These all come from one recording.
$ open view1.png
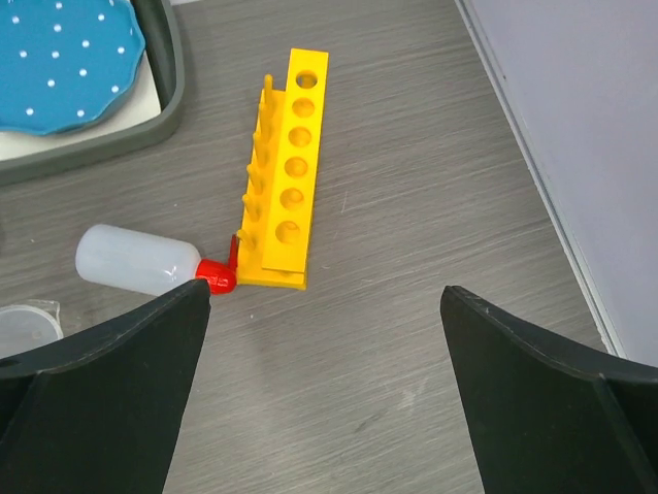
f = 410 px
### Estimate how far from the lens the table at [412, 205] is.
~476mm

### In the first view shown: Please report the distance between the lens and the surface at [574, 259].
~477mm

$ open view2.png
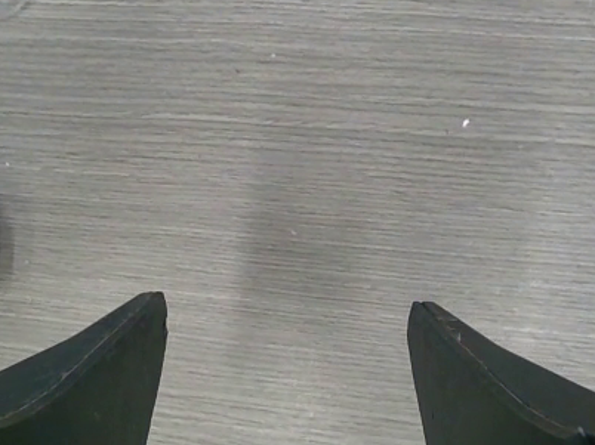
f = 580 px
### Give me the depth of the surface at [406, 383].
~263mm

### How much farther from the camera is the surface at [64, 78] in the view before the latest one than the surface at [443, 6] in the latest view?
163mm

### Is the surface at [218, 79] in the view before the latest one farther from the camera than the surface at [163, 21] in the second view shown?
yes

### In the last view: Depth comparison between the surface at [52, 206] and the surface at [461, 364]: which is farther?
the surface at [52, 206]

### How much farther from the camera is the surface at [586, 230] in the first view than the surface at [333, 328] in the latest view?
206mm

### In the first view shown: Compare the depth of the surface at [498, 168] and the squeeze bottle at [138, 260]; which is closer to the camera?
the squeeze bottle at [138, 260]

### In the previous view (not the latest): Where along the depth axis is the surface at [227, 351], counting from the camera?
~422mm

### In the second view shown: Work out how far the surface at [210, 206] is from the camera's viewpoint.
~273mm

